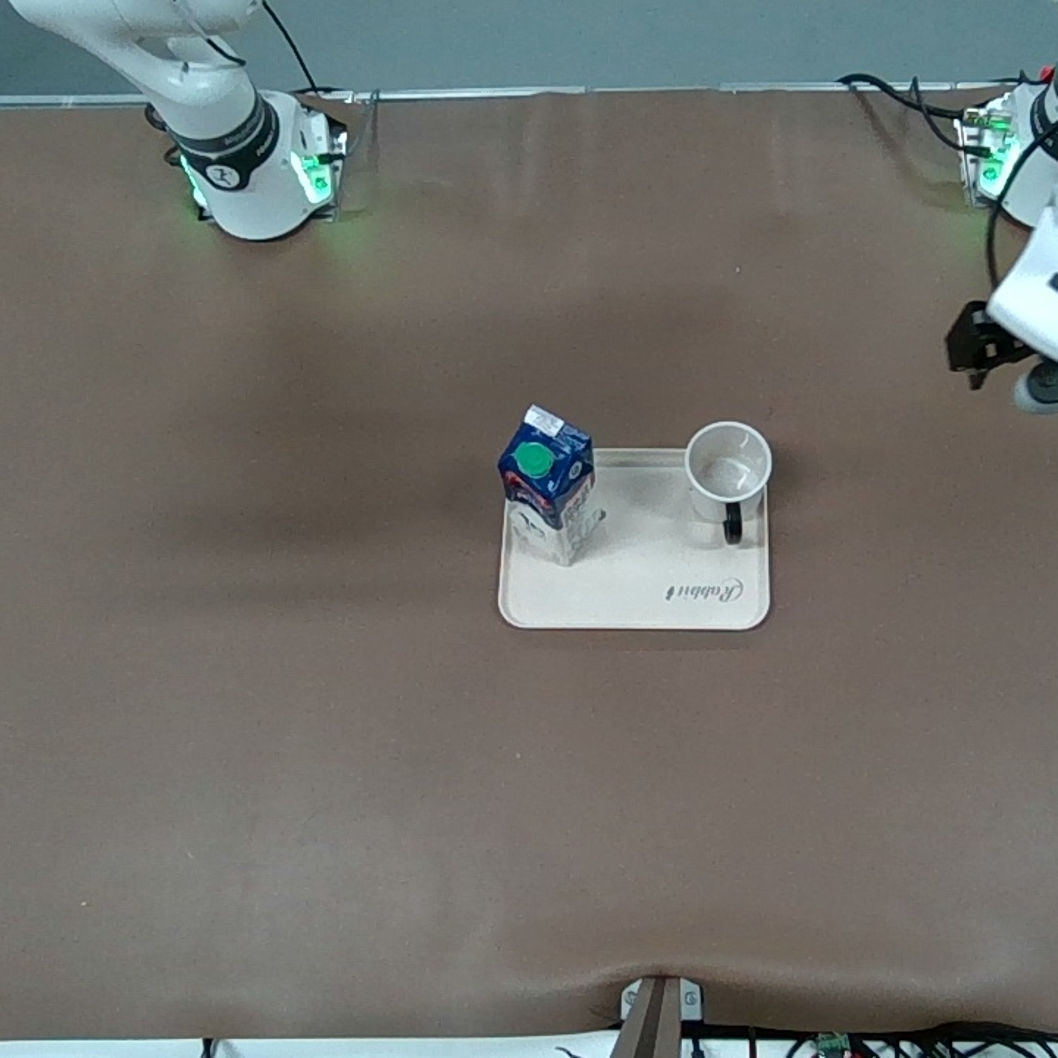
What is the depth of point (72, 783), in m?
1.044
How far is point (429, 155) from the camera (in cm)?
132.8
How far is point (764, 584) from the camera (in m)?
1.100
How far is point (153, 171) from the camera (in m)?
1.324
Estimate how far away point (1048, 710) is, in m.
1.051
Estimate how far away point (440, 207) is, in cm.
129.3
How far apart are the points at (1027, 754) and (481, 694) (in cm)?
59.4
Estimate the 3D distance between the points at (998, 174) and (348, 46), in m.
1.851
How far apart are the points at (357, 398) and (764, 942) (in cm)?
78.2
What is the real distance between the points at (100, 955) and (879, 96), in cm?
140.4
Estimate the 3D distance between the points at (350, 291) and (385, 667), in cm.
50.2
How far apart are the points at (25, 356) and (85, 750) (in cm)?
52.4
